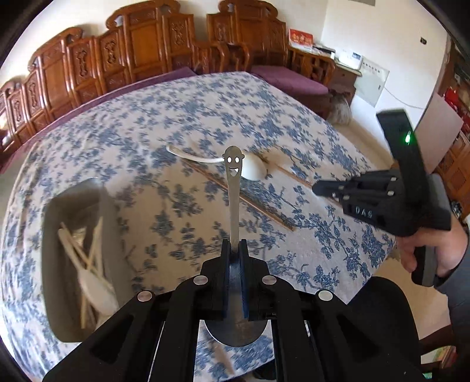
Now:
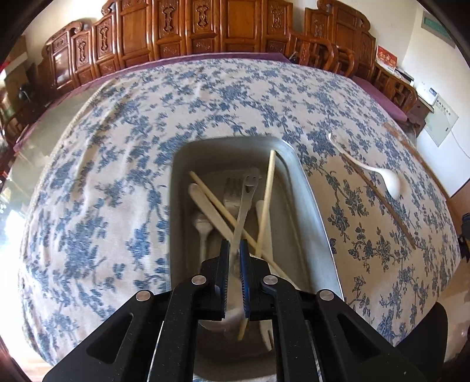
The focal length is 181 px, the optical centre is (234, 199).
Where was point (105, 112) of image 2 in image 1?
[30, 178]
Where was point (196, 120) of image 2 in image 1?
[76, 172]
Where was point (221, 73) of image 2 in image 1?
[107, 115]
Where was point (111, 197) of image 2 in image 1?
[35, 243]
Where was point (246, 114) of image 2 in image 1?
[108, 154]
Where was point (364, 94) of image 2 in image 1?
[255, 81]
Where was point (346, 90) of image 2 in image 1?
[229, 86]
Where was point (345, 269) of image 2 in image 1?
[167, 271]
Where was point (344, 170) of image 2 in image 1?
[181, 174]
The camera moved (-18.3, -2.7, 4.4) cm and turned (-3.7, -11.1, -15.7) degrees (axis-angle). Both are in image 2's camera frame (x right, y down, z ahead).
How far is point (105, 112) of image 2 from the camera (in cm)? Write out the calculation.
In image 1: (30, 178)
Lens distortion: too large to triangulate
Depth ≈ 30.2 cm
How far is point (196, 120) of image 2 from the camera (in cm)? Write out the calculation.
In image 1: (76, 172)
Lens distortion: too large to triangulate
Depth ≈ 27.6 cm
